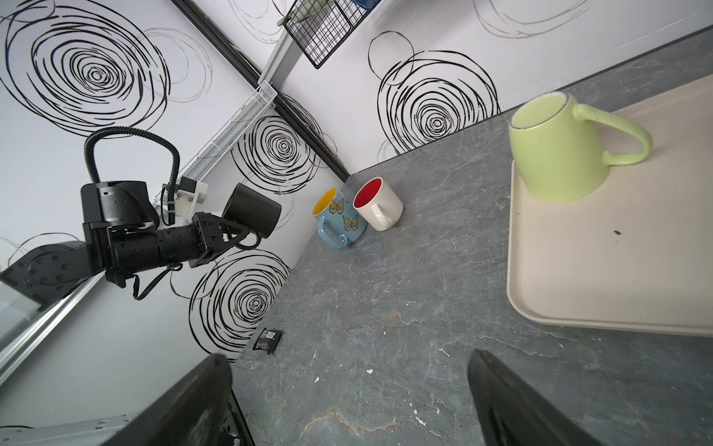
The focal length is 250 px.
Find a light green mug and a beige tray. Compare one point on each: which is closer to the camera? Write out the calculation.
Light green mug: pixel (563, 160), depth ≈ 27.6 cm
Beige tray: pixel (588, 276), depth ≈ 24.6 cm
Comparison: 24.6 < 27.6
Answer: beige tray
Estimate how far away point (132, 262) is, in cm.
35.6
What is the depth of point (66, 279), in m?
0.312
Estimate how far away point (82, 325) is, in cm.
57.5
